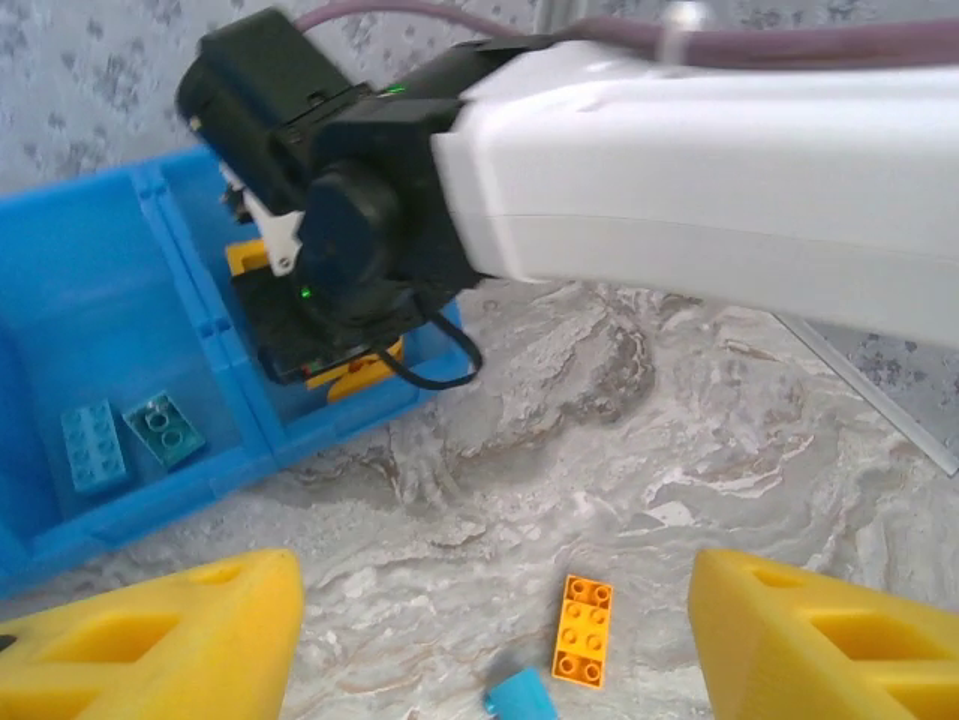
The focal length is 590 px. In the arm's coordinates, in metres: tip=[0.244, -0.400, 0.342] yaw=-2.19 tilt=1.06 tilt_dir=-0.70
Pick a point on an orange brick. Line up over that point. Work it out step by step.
Orange brick: at (583, 627)
Going straight down, the gripper lands at: (420, 717)
Error right in the picture ≈ 0.100 m
Error up in the picture ≈ 0.051 m
Picture right, in the arm's axes = (cos(yaw), sin(yaw)) = (cos(-2.19), sin(-2.19)) = (-0.580, -0.814)
Picture up, in the arm's axes = (-sin(yaw), cos(yaw)) = (0.814, -0.580)
Move = error right * picture right + error up * picture up = 0.100 * (-0.580, -0.814) + 0.051 * (0.814, -0.580) = (-0.016, -0.111) m
New position = tip + move = (0.244, -0.400) + (-0.016, -0.111) = (0.228, -0.511) m
Distance to move = sqrt((-0.016)^2 + (-0.111)^2) = 0.112 m
Already lined up (within 0.02 m)? 0.112 >= 0.02, so no
